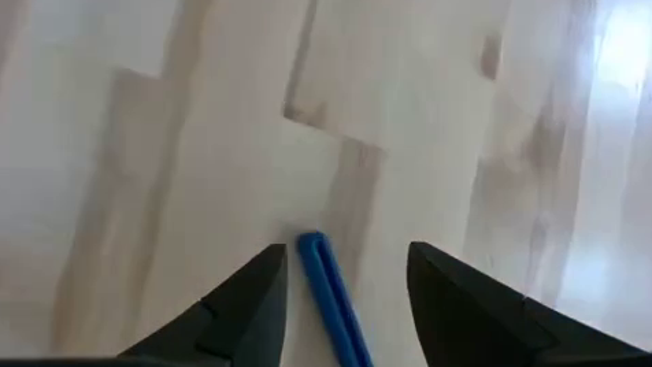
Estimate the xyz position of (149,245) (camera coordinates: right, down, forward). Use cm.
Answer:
(-5.8, 2.0, 14.4)

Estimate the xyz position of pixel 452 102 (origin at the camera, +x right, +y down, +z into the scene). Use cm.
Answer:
(5.3, -3.4, 18.7)

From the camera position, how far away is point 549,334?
0.214ft

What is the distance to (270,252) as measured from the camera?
0.101m

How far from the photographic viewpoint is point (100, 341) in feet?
0.450

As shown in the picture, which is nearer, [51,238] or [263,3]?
[51,238]

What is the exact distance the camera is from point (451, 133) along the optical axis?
187 mm

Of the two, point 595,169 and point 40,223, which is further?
point 595,169

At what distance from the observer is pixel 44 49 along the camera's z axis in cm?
13.5

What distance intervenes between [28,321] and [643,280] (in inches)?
10.43

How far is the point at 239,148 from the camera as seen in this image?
15.5 centimetres

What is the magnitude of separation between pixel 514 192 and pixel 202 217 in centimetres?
13.3

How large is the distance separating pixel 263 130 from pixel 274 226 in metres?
0.034

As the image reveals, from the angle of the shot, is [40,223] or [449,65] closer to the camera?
[40,223]

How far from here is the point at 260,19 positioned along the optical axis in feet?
0.525

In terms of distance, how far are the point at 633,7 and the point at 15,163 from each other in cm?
27.9

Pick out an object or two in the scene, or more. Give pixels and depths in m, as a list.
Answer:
- blue stick (343,325): 0.161 m
- tabletop (154,112): 0.146 m

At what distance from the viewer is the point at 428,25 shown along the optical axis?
18.5 cm
